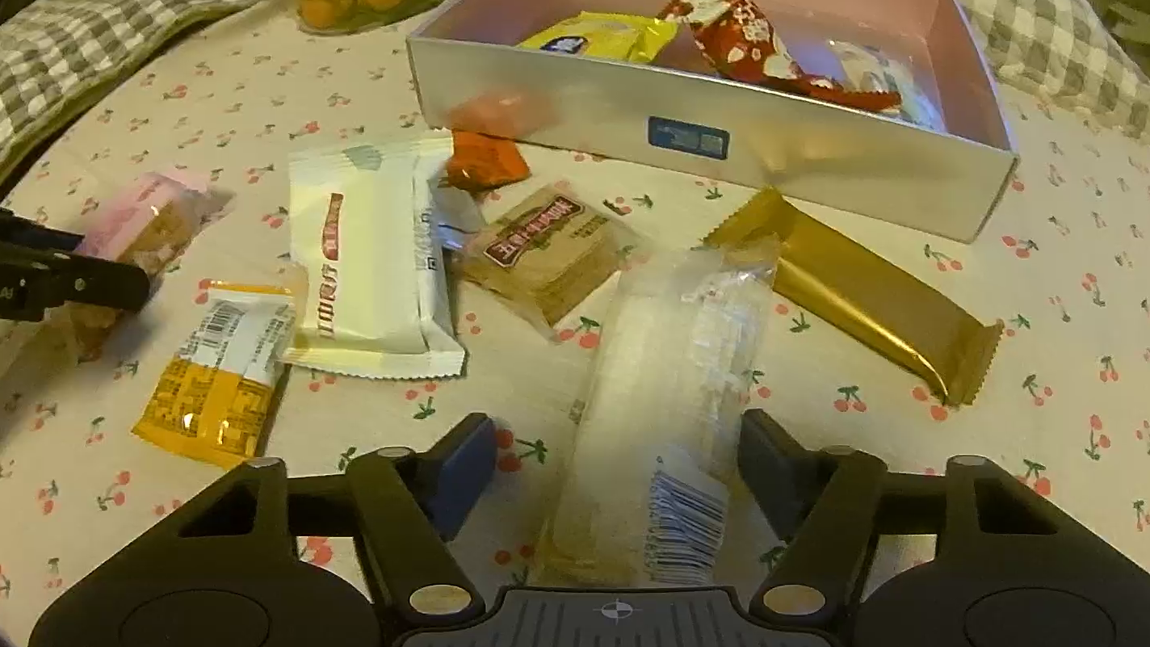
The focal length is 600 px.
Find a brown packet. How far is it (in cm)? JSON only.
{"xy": [829, 276], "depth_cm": 19.0}
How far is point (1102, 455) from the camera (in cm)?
15.0
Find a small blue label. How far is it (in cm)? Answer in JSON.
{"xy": [668, 134], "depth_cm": 22.6}
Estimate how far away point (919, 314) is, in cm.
18.0
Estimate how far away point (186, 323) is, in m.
0.19
